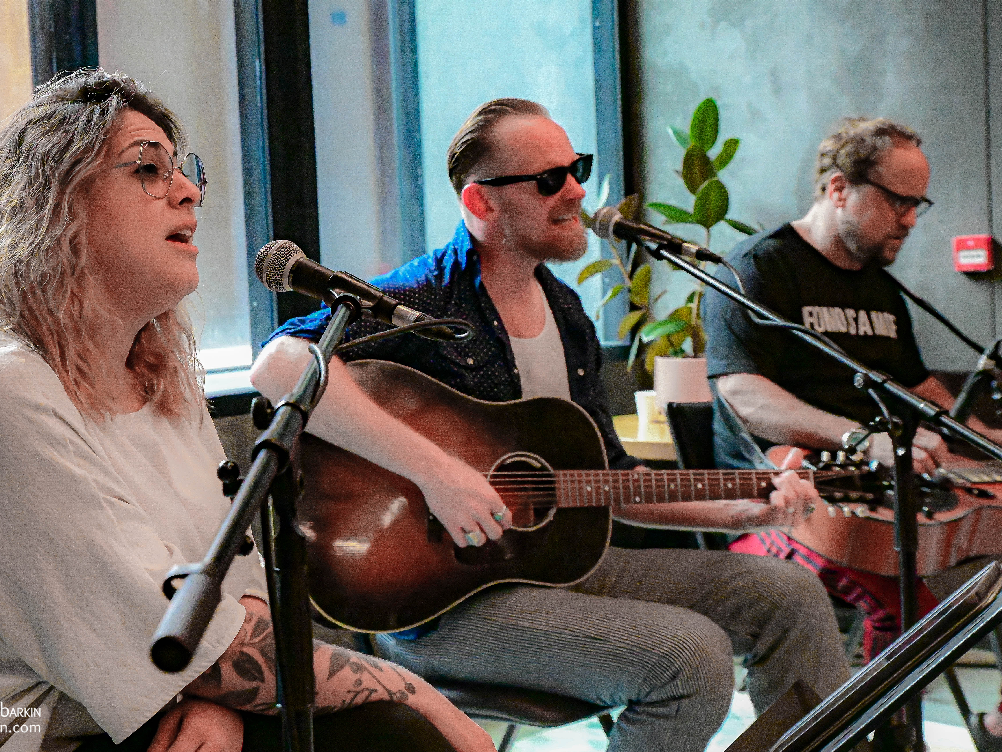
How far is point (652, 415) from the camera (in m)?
3.301
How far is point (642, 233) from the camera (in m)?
1.793
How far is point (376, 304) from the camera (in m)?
1.169
